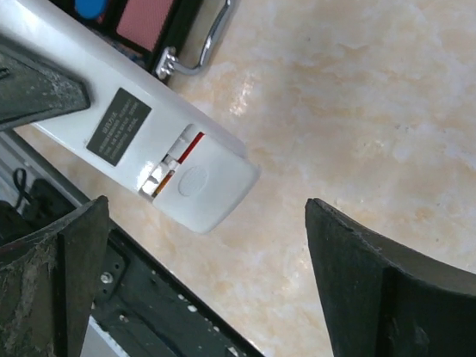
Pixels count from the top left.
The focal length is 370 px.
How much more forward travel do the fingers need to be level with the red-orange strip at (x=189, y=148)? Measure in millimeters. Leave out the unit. 33
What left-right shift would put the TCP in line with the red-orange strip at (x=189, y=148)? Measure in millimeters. 8 to the left
